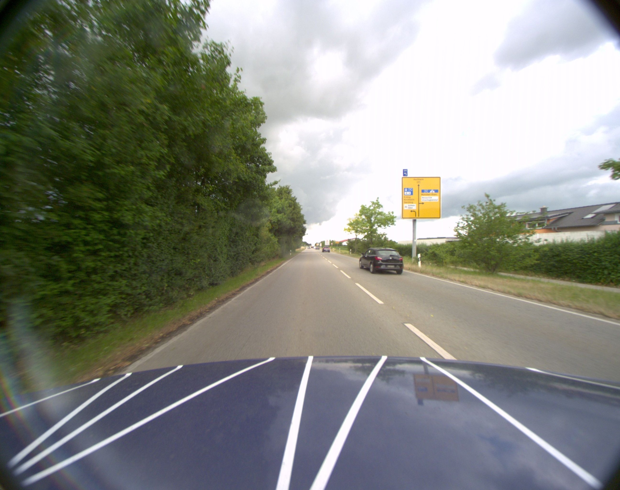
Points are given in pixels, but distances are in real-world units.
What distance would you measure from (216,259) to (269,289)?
239 cm

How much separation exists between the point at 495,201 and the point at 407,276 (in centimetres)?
495

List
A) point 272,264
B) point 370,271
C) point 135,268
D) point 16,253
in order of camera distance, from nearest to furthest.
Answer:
point 16,253
point 135,268
point 370,271
point 272,264

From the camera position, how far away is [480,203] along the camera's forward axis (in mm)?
9938

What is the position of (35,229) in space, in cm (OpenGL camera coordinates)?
(-354, 23, -279)

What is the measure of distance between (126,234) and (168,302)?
2.29 meters

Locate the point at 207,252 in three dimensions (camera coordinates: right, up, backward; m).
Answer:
(-3.77, -0.18, -7.92)

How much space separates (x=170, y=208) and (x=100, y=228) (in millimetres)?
2524

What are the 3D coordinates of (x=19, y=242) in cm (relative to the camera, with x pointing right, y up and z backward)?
(-343, 6, -256)

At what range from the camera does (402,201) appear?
18.3 m

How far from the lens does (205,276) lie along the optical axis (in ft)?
25.3

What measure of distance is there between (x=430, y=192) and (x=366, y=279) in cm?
1242

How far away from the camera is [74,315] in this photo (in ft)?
11.5

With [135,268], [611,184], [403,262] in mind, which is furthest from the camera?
[403,262]

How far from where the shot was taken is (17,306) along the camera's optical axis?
2.70 metres

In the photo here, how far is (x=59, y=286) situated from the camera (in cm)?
320

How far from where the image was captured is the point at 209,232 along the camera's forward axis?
7886mm

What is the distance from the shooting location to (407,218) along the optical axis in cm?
1835

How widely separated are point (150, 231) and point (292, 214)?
2264 cm

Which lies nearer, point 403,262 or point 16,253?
point 16,253

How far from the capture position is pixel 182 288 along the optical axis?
243 inches

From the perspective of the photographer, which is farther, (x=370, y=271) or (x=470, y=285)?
(x=370, y=271)

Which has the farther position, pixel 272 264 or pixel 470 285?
pixel 272 264
